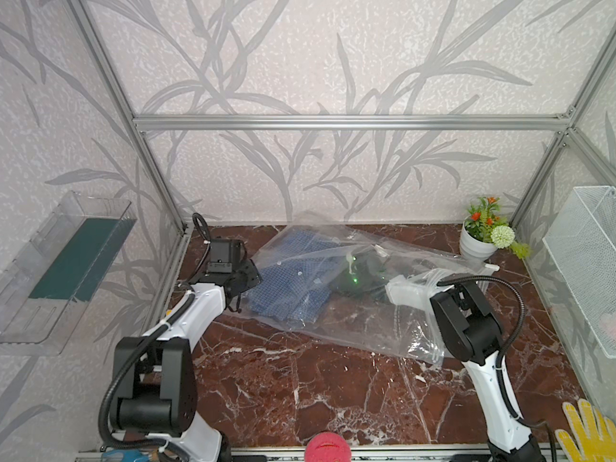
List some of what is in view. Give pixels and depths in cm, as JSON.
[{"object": "potted flower plant", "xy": [483, 232], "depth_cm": 103.1}]
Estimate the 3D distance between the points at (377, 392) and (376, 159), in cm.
67.1
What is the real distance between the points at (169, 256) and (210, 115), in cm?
51.4
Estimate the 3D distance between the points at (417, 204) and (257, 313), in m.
0.647
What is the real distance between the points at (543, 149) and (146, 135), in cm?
115.8
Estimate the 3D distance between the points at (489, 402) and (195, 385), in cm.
50.4
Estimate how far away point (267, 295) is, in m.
1.002
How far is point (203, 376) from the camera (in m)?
0.892
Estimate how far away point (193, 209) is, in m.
1.215
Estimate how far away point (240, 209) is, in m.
1.226
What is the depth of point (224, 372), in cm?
89.8
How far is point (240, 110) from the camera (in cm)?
95.1
